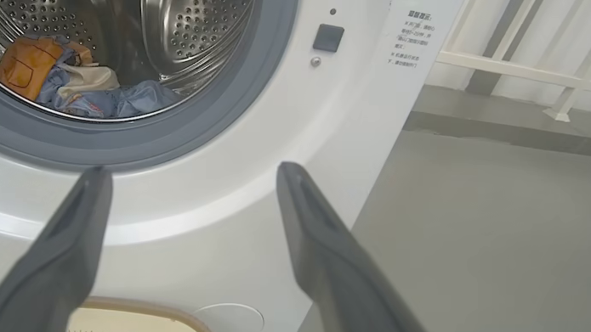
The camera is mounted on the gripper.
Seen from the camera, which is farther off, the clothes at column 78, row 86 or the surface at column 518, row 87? The surface at column 518, row 87.
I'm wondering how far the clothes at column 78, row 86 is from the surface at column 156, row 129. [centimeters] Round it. ~17cm.
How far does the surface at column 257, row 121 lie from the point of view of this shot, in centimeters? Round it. ~38cm.
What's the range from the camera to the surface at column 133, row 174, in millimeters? ~378mm.
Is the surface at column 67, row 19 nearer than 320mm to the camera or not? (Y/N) N.
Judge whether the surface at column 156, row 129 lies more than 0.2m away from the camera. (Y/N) Y.
